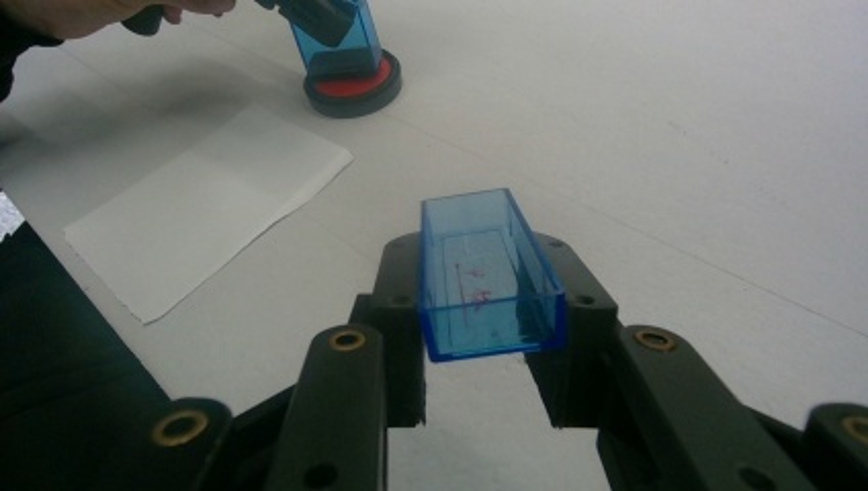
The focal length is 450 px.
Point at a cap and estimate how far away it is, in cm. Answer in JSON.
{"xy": [488, 277], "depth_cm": 8.6}
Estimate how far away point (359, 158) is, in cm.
27.6
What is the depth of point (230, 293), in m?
0.228
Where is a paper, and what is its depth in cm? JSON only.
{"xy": [209, 201], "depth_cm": 26.8}
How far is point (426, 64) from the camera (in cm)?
32.8
